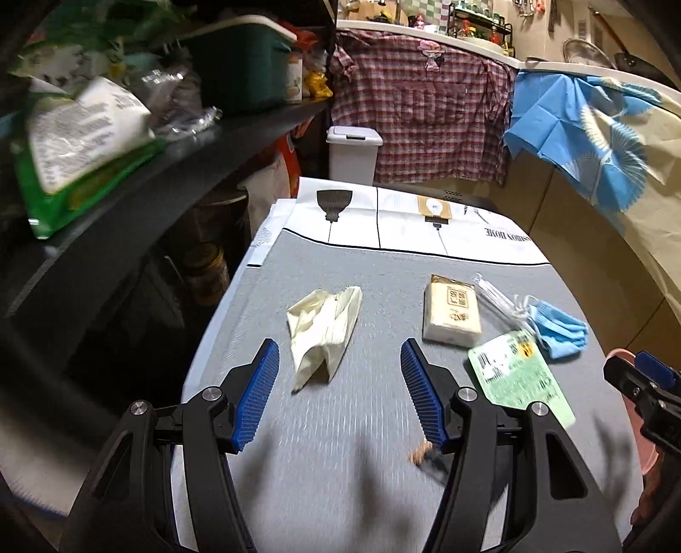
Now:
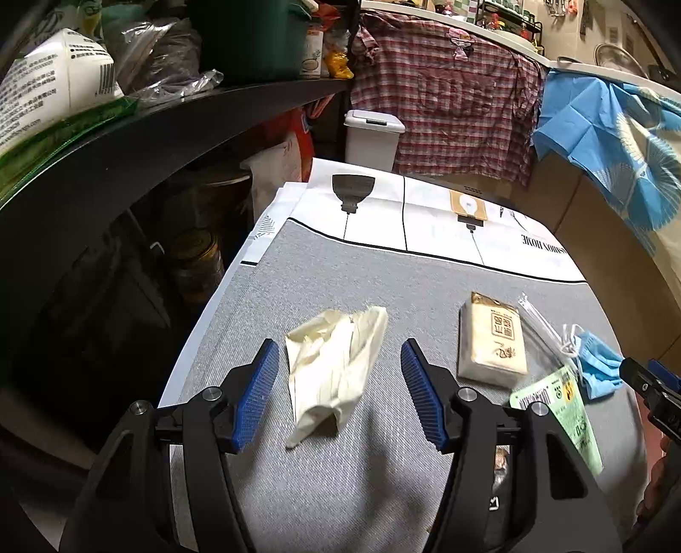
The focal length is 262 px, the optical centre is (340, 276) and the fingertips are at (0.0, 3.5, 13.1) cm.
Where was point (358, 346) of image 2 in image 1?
[339, 311]
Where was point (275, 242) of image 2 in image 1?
[273, 248]
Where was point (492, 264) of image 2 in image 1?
[456, 254]
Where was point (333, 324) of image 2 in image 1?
[322, 300]
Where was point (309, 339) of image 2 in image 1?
[304, 312]
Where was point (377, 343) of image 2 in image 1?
[354, 310]
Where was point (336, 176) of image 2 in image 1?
[320, 192]
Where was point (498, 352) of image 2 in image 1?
[452, 316]
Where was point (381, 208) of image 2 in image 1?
[359, 215]
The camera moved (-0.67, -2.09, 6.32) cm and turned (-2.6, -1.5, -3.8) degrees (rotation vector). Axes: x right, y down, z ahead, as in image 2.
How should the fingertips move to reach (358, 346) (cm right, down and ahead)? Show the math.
In image 1: (339, 311)
Lens distortion: small
Without the rotation = (339, 311) rotated by (2.6, 1.5, 3.8) degrees = (344, 299)
Parallax in y = 299 − 346 = -47 px
Pixels from centre = 299 − 276 = 23 px
Depth = (focal length × move down − pixels from centre × move ahead) ÷ parallax = (262 × (-2.09) − 23 × 6.32) ÷ (-47) = (-547.58 − 145.36) ÷ (-47) = -692.94 ÷ (-47) = 14.7 cm
Right of the camera = (x − centre x) × depth ÷ focal length = (358 − 340) × 14.7 ÷ 262 = 1.0 cm
Down from the camera = (y − centre y) × depth ÷ focal length = (346 − 276) × 14.7 ÷ 262 = 3.9 cm
Offset = (right, down, depth) − fingertips = (1.0, 3.9, 14.7) − (0.0, 3.5, 13.1) = (1.0, 0.4, 1.6) cm
Would closing now pinch that exact spot? maybe
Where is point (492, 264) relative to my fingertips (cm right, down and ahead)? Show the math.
In image 1: (456, 254)
Lens distortion: too large to triangulate
Depth ≈ 27.2 cm
Right of the camera ≈ 17.8 cm
Down from the camera ≈ -1.5 cm
Offset = (right, down, depth) − fingertips = (17.8, -1.5, 27.2) − (0.0, 3.5, 13.1) = (17.8, -5.0, 14.1) cm
Would closing now pinch that exact spot? no
